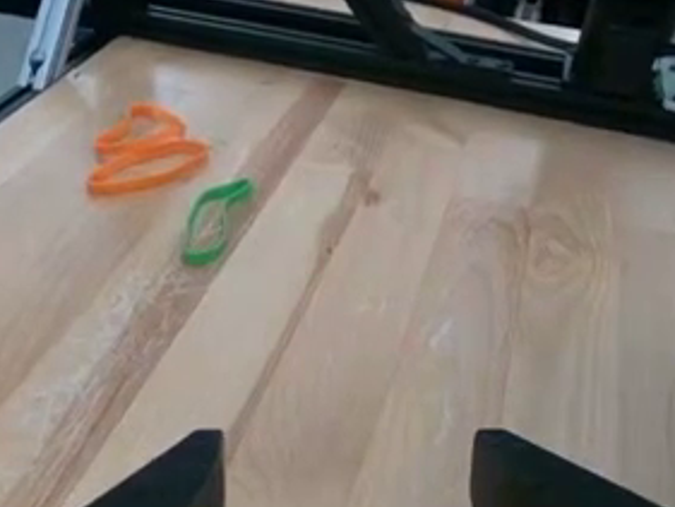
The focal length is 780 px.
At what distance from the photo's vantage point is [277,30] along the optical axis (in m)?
0.593

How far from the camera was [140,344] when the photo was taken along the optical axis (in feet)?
1.082

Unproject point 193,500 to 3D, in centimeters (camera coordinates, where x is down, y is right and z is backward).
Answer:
(2.6, -1.5, -7.9)

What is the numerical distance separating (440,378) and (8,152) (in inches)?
11.20

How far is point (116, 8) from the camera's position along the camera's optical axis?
590 mm

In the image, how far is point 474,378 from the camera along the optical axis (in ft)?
1.102

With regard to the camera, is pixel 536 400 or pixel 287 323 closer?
pixel 536 400

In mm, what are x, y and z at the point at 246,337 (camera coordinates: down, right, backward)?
(38, -41, -342)

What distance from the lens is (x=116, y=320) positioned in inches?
13.43

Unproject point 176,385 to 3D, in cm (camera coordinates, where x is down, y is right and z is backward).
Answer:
(5.4, -6.6, -31.2)

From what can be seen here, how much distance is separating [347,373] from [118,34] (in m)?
0.386

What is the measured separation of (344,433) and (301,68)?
13.53 inches

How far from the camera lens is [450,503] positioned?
11.05 inches

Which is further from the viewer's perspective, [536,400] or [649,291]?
[649,291]

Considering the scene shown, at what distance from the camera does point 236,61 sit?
578 mm

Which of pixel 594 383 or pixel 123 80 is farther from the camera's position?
pixel 123 80

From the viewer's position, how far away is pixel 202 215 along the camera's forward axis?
1.363 ft

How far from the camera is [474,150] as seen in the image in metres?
0.502

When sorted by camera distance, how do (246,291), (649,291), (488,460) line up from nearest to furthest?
(488,460) → (246,291) → (649,291)

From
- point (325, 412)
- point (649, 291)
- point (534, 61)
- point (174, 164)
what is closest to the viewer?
point (325, 412)

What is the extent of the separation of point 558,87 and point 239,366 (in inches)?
12.98

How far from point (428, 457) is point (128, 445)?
11.5cm

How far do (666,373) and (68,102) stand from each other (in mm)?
386
